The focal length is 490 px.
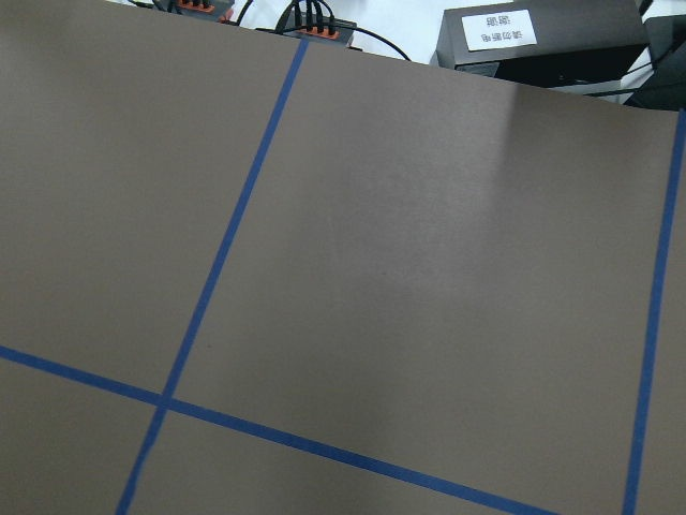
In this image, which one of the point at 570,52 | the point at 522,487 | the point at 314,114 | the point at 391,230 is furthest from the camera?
the point at 570,52

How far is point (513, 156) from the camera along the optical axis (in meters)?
0.493

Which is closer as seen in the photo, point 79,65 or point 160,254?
point 160,254

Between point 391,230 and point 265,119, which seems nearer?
point 391,230

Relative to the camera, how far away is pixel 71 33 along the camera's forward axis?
1.833 ft

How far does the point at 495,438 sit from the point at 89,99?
0.529 metres

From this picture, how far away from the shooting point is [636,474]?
0.406 metres

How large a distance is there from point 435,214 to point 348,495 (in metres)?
0.263

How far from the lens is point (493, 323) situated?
1.465 ft

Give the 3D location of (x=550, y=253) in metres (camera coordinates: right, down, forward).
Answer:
(0.194, -0.002, 0.463)

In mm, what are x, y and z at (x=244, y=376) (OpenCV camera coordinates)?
(-88, 107, 442)

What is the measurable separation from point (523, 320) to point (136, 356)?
353 mm

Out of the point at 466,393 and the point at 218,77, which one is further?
the point at 218,77

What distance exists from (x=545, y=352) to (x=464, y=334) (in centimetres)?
7.1

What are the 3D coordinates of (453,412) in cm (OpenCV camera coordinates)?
(9.5, 13.5, 42.6)

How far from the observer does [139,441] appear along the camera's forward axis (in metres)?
0.429

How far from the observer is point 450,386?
0.432m

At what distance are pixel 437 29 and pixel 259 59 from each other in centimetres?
26.6

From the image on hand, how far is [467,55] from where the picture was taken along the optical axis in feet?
1.868

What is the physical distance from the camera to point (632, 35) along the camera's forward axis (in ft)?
1.860

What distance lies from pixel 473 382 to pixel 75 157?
1.485 feet

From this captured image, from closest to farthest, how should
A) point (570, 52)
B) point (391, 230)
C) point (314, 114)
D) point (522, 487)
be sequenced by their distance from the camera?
point (522, 487) → point (391, 230) → point (314, 114) → point (570, 52)

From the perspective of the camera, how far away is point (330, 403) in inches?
17.00
